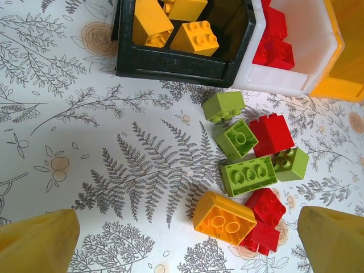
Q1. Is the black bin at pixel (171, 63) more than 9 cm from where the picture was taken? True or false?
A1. True

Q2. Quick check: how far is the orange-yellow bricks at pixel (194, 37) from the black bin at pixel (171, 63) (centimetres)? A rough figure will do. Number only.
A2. 4

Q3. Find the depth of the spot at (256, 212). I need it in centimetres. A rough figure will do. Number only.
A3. 22

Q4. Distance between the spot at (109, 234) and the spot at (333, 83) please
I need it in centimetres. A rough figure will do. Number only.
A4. 32

